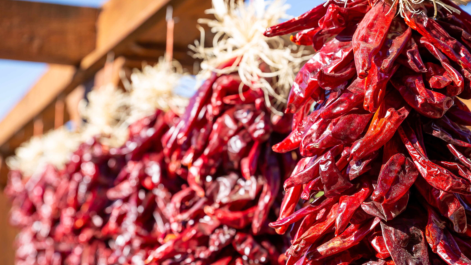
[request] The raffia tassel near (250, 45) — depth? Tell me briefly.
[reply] It's 1.295 m away.
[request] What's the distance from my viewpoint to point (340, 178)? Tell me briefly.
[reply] Around 0.977 m.
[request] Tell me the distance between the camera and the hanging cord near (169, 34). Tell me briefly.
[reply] That's 1.572 m.
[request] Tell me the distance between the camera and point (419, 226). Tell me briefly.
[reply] The camera is 0.973 m from point (419, 226).
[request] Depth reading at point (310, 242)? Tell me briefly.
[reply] I'd say 1.006 m.
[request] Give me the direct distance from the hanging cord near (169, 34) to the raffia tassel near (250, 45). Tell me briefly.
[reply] roughly 0.330 m
